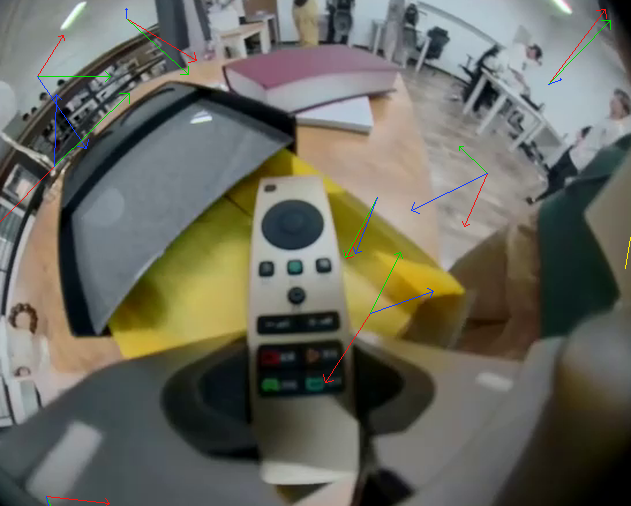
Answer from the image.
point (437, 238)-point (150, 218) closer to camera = point (150, 218)
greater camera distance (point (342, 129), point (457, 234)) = point (457, 234)
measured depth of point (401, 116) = 244 millimeters
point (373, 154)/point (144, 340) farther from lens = point (373, 154)
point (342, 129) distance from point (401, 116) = 138 millimeters
